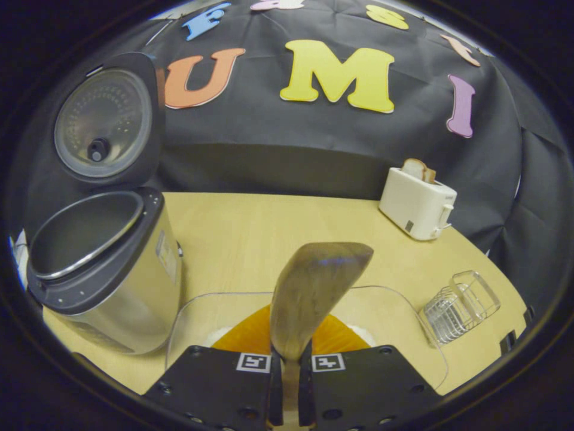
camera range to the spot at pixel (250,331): 90 mm
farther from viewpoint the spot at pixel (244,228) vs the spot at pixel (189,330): the spot at pixel (244,228)
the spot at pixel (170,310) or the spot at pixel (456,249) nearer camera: the spot at pixel (170,310)
